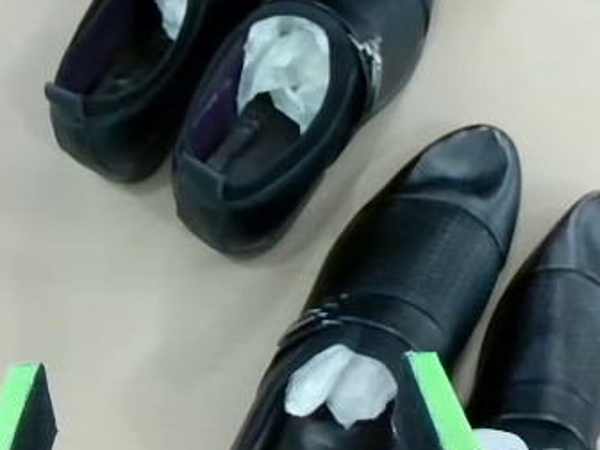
Operator: Quick one: depth of the point at (x=590, y=22)? (Unit: mm) Number only.
Robot: 424
Operator: Quick one: depth of the point at (x=125, y=122)? (Unit: mm) Number only.
Robot: 335
Operator: Quick one: depth of the point at (x=120, y=138)? (Unit: mm) Number only.
Robot: 342
Operator: Quick one: depth of the point at (x=393, y=190)? (Unit: mm) Number only.
Robot: 363
Operator: Quick one: depth of the point at (x=345, y=77)? (Unit: mm) Number only.
Robot: 327
Operator: Quick one: depth of the point at (x=340, y=368)? (Unit: mm) Number only.
Robot: 301
Operator: How far does the camera sit from the point at (x=506, y=2)? (Unit: mm) Number only.
Robot: 430
